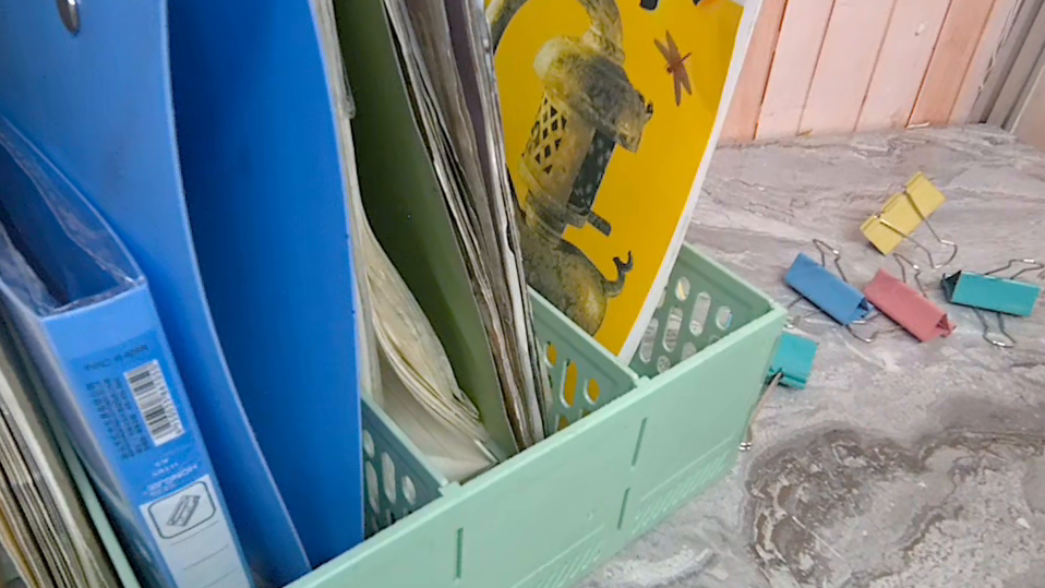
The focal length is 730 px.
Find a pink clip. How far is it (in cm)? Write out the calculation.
Pixel: (900, 303)
Opposite edges: (870, 281), (946, 335)
Apparent span = sqrt((946 - 870)**2 + (335 - 281)**2) = 93 px
Physical span ~ 5.4 cm
Distance = focal length * physical span / apparent span = 730 * 5.4 / 93 = 42.4 cm
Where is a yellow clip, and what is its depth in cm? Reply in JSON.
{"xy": [914, 203], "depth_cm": 49.5}
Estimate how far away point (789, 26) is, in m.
0.631
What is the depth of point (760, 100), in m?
0.663
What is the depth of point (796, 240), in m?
0.512
